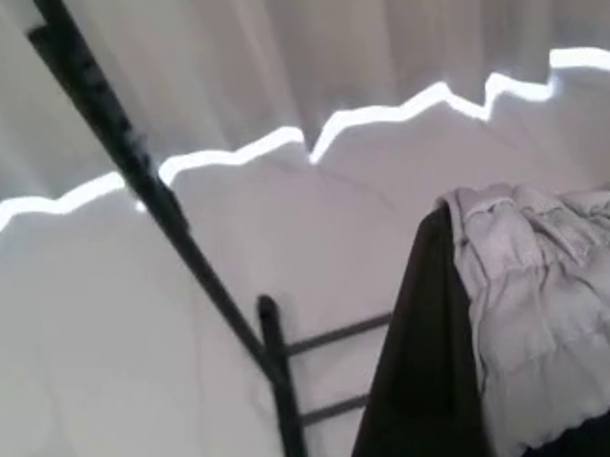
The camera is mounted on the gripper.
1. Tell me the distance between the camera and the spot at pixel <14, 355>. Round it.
1.3 metres
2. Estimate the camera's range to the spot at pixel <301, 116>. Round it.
1.4 metres
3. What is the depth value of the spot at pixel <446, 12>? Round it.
1.3 metres
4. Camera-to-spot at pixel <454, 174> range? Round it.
1.4 metres
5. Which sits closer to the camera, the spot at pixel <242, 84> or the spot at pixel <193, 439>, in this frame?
the spot at pixel <193, 439>
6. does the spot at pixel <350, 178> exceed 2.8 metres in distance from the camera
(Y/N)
N
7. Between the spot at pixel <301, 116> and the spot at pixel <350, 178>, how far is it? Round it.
0.2 metres
